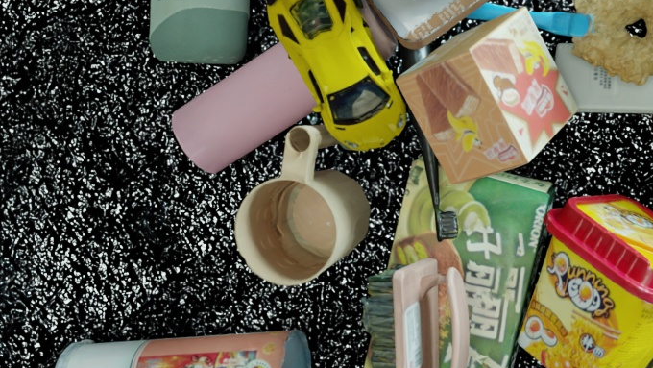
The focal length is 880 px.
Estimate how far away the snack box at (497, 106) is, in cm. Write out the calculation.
Edge pixels: (423, 133), (556, 63)
Physical size ≈ 11.4 cm
Size in the image = sqrt((556 - 423)^2 + (133 - 63)^2) = 150 px
Depth = focal length * physical size / size in the image = 880 * 11.4 / 150 = 66.9 cm
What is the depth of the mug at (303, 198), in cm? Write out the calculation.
Edge pixels: (247, 264), (357, 183)
Physical size ≈ 11.3 cm
Size in the image = sqrt((357 - 247)^2 + (264 - 183)^2) = 137 px
Depth = focal length * physical size / size in the image = 880 * 11.3 / 137 = 72.6 cm
